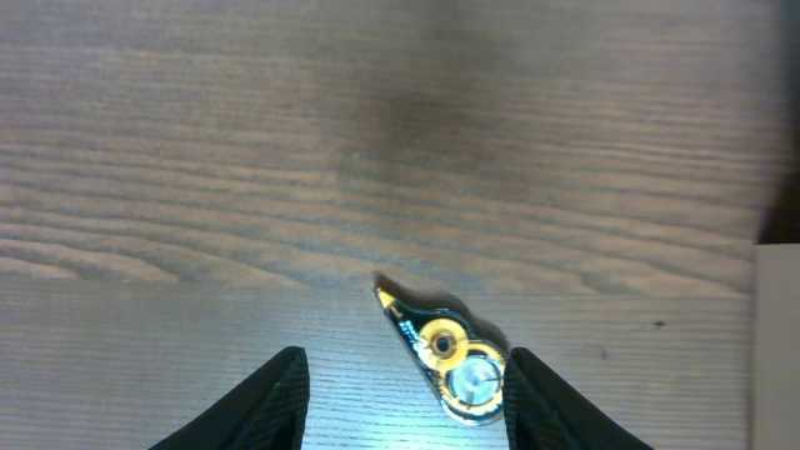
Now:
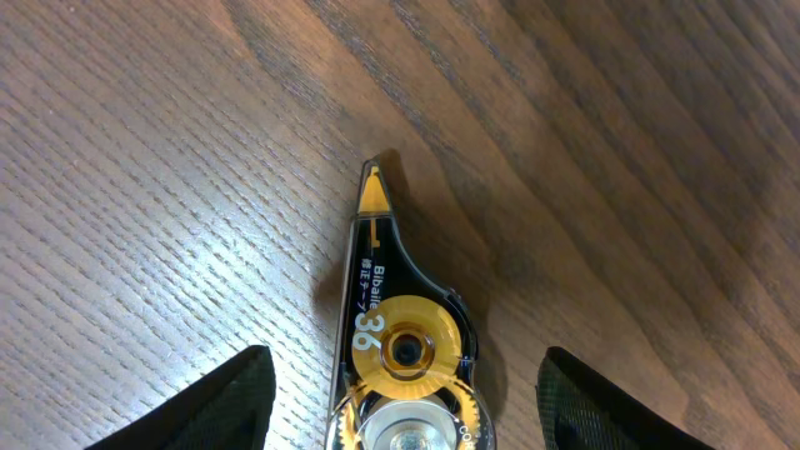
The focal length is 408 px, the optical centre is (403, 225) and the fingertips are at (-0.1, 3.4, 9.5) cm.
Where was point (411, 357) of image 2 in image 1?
[446, 346]
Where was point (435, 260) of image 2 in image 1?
[428, 303]
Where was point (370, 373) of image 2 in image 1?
[437, 365]
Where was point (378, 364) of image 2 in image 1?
[436, 359]
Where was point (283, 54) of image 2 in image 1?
[315, 275]
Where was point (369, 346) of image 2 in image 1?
[427, 354]
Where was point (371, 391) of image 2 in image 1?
[445, 373]
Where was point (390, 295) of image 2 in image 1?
[419, 329]
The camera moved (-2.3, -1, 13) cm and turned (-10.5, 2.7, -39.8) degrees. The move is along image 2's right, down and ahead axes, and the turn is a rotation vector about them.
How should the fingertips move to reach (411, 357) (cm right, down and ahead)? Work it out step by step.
Match in image 1: (446, 346)
Lens distortion: small
With the camera's turn undone = (446, 346) rotated by (10.5, -2.7, 39.8) degrees = (367, 267)
Shift in y = 267 - 357 = -90 px
Pixels from centre = 267 - 225 = 42 px
Depth = (focal length * move down - pixels from centre * move ahead) / shift = (408 * (-1) - 42 * 13) / (-90) = (-408 - 546) / (-90) = -954 / (-90) = 10.6 cm
Right of the camera = (x - centre x) * depth / focal length = (411 - 403) * 10.6 / 408 = 0.2 cm
Down from the camera = (y - centre y) * depth / focal length = (357 - 225) * 10.6 / 408 = 3.4 cm
From the fingertips = (right, down, depth) - fingertips = (0.2, 3.4, 10.6) - (-0.1, 3.4, 9.5) = (0.3, 0.0, 1.1) cm
Would the fingertips close on that exact spot? maybe
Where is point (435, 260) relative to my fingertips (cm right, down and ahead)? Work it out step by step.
Match in image 1: (428, 303)
Lens distortion: small
With the camera's turn undone = (428, 303) rotated by (10.5, -2.7, 39.8) degrees = (380, 225)
Shift in x = 380 - 435 = -55 px
Pixels from centre = 380 - 403 = -23 px
Depth = (focal length * move right - pixels from centre * move ahead) / shift = (408 * (-2.3) - (-23) * 13) / (-55) = (-938.4 - (-299)) / (-55) = -639.4 / (-55) = 11.6 cm
Right of the camera = (x - centre x) * depth / focal length = (435 - 403) * 11.6 / 408 = 0.9 cm
Down from the camera = (y - centre y) * depth / focal length = (260 - 225) * 11.6 / 408 = 1.0 cm
From the fingertips = (right, down, depth) - fingertips = (0.9, 1.0, 11.6) - (-0.1, 3.4, 9.5) = (1.0, -2.4, 2.1) cm
Would the fingertips close on that exact spot? no
